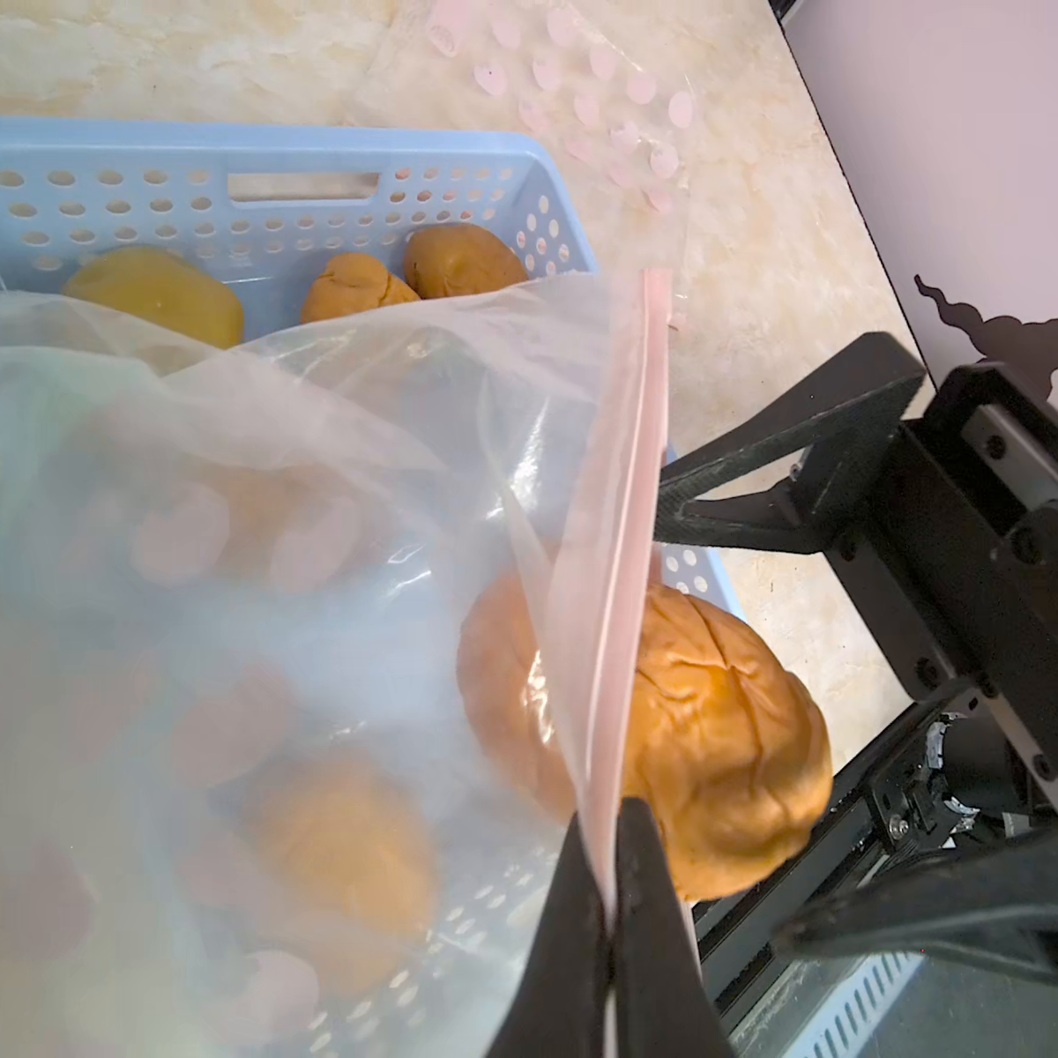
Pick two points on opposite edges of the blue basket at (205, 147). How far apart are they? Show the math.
Real size: about 8.6 cm
Opposite edges: (245, 312), (251, 126)
Size in the image = sqrt((251 - 245)^2 + (312 - 126)^2) = 186 px
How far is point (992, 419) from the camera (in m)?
0.149
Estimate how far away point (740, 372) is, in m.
0.488
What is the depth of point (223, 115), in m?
0.327
